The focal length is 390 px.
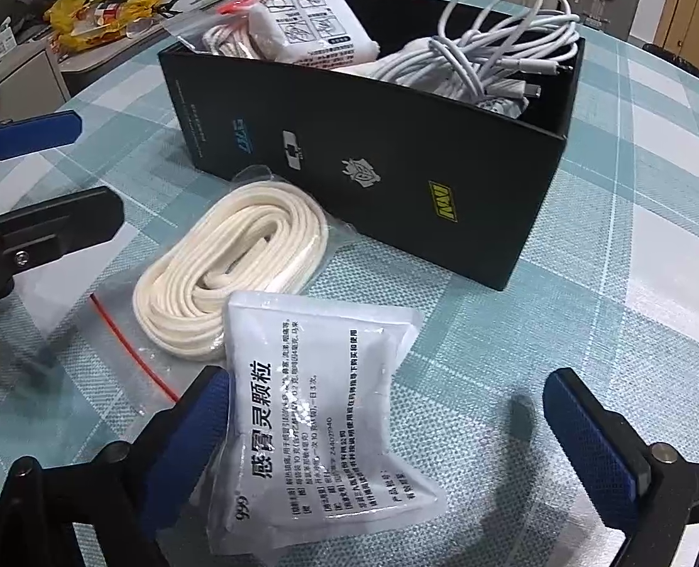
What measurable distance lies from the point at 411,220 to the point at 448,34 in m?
0.121

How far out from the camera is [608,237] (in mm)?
159

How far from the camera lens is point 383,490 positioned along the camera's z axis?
0.100 meters

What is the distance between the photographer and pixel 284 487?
0.099 m

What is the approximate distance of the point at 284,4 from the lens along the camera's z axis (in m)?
0.140

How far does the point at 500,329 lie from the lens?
5.42 inches

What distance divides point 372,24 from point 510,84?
0.348 feet

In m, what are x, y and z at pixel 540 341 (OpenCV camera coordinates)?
(0.072, 0.023, 0.133)

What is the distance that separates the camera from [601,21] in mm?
1122

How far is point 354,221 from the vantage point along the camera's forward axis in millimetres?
164

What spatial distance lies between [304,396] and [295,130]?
9.6 cm

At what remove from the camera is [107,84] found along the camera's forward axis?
310mm

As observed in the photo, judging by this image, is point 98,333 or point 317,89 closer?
point 317,89

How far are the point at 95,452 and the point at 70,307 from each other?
0.076m

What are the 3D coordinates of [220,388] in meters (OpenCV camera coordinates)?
(-0.039, 0.031, 0.108)

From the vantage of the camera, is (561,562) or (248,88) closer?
(561,562)

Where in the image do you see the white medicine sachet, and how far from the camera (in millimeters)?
(320, 428), 111 millimeters
